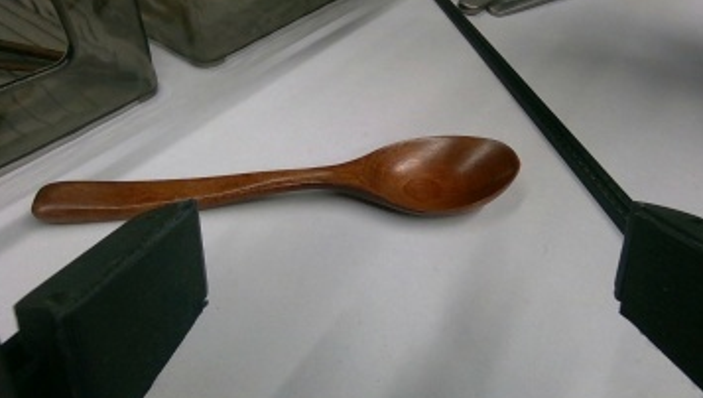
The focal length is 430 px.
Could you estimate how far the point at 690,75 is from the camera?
0.277 m

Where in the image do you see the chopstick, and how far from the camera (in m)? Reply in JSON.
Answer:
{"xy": [526, 99], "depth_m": 0.234}

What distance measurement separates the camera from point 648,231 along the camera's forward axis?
0.233 feet

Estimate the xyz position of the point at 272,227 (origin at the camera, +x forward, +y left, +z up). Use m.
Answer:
(0.167, 0.030, -0.011)

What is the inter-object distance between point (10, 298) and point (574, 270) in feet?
0.650

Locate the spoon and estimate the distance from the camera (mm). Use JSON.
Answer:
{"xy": [280, 184], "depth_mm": 168}

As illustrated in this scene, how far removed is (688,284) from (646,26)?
343mm

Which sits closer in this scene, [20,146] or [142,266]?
[142,266]

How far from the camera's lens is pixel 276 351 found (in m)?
0.137

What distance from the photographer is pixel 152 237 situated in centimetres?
7.1

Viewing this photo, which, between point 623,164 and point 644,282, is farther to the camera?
point 623,164

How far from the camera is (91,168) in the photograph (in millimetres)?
177

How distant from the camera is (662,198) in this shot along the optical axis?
19.8 centimetres

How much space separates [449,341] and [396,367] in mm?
21

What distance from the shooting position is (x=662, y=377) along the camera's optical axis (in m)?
0.142

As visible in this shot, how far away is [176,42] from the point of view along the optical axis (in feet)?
0.734

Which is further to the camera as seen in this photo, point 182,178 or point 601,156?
point 601,156

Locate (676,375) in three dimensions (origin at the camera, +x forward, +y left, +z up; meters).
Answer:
(0.143, -0.112, -0.061)

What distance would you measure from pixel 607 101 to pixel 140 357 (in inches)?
10.65
